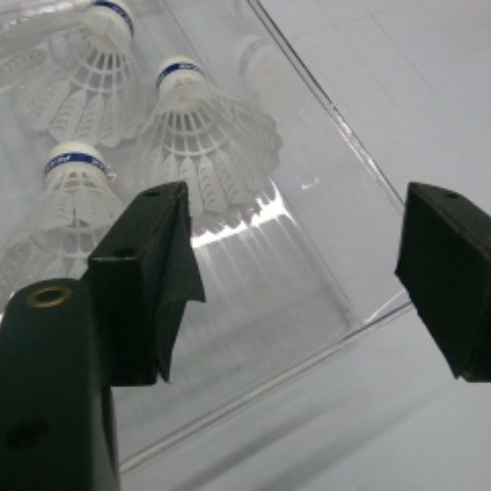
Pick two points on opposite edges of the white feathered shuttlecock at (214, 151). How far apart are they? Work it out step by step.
Actual size: about 6.3 cm
Endpoints: (151, 114), (269, 184)
Size in pixels = sqrt((269 - 151)^2 + (184 - 114)^2) = 137 px
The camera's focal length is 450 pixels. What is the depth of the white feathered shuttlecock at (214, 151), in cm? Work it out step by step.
Distance from the camera = focal length * actual size / size in pixels = 450 * 6.3 / 137 = 20.7 cm
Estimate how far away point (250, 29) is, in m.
0.274
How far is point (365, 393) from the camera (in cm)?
19.7
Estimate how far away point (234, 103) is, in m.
0.191
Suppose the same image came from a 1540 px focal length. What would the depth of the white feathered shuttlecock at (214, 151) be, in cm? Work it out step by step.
Distance from the camera = focal length * actual size / size in pixels = 1540 * 6.3 / 137 = 70.8 cm
